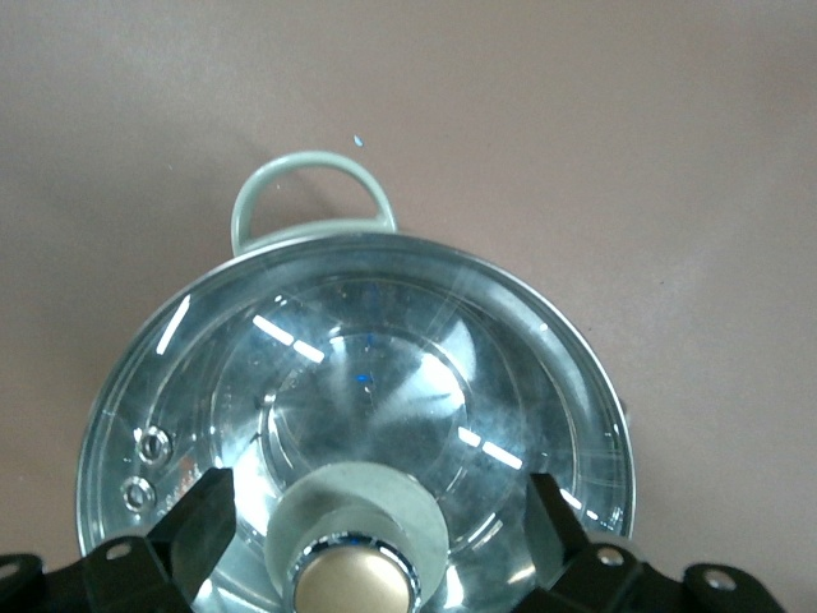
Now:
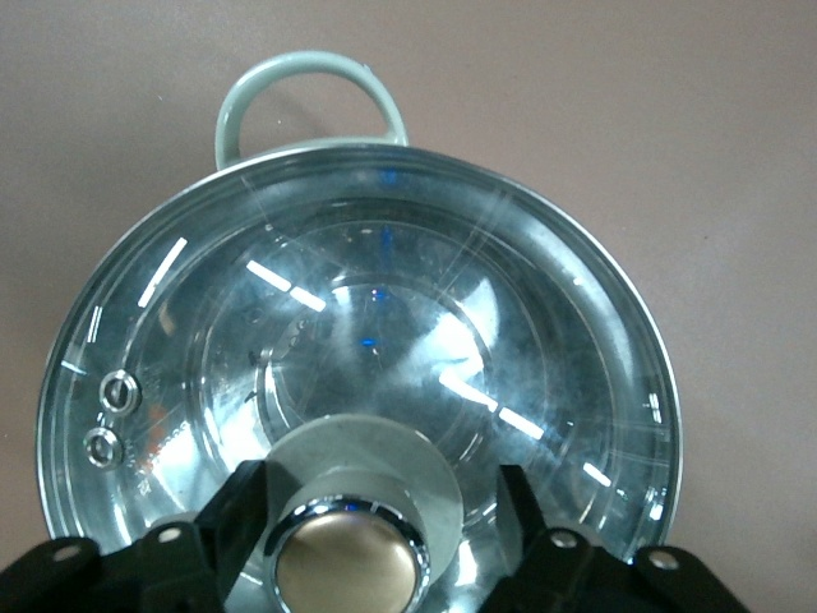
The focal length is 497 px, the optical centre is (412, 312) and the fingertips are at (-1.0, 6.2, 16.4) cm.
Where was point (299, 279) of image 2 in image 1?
[300, 333]
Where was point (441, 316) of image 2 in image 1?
[424, 358]
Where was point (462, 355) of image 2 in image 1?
[445, 392]
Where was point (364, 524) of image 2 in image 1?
[365, 556]
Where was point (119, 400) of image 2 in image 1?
[152, 453]
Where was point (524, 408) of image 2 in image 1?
[503, 441]
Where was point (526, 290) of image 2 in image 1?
[500, 340]
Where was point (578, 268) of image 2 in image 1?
[542, 329]
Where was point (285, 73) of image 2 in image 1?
[288, 168]
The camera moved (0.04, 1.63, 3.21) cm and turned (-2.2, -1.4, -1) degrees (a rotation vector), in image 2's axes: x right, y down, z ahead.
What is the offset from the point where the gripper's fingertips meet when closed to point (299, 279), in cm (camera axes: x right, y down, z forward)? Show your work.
Same point in image 1: (300, 333)
Lens distortion: small
Corrected for the turn = (300, 333) rotated by (2.2, 1.4, 1) degrees = (313, 312)
Disparity in y = 312 - 279 = 33 px
Pixels from centre = 312 - 312 = 0 px
Depth = (focal length * move down - pixels from centre * move ahead) / disparity = (497 * 1.63 - 0 * 3.21) / 33 = (810.11 - 0) / 33 = 810.11 / 33 = 24.5 cm
Right of the camera = (x - centre x) * depth / focal length = (299 - 412) * 24.5 / 497 = -5.6 cm
Down from the camera = (y - centre y) * depth / focal length = (279 - 312) * 24.5 / 497 = -1.6 cm
From the fingertips = (right, down, depth) - fingertips = (-5.6, -1.6, 24.5) - (-1.0, 6.2, 16.4) = (-4.6, -7.8, 8.1) cm
Between the fingers? no
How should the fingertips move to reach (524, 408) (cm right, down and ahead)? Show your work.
Same point in image 1: (503, 441)
Lens distortion: small, but the shift is too small to rely on once the turn is undone
Depth ≈ 27.2 cm
Right of the camera = (x - centre x) * depth / focal length = (524 - 412) * 27.2 / 497 = 6.1 cm
Down from the camera = (y - centre y) * depth / focal length = (408 - 312) * 27.2 / 497 = 5.3 cm
From the fingertips = (right, down, depth) - fingertips = (6.1, 5.3, 27.2) - (-1.0, 6.2, 16.4) = (7.1, -0.9, 10.8) cm
Between the fingers? no
